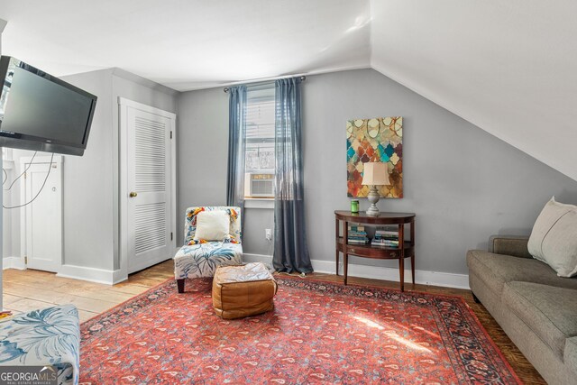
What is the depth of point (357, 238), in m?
2.907
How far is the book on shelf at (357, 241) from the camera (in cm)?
287.7
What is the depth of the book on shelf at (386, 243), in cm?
277.9
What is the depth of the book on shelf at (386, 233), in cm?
286.3
